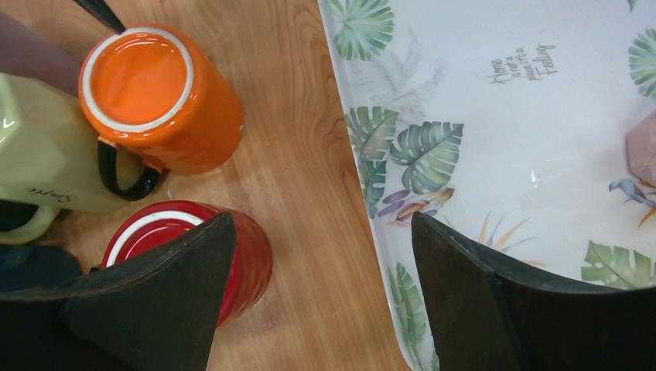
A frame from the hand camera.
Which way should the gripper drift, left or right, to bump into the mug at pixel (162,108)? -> Left.
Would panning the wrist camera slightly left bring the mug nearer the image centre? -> Yes.
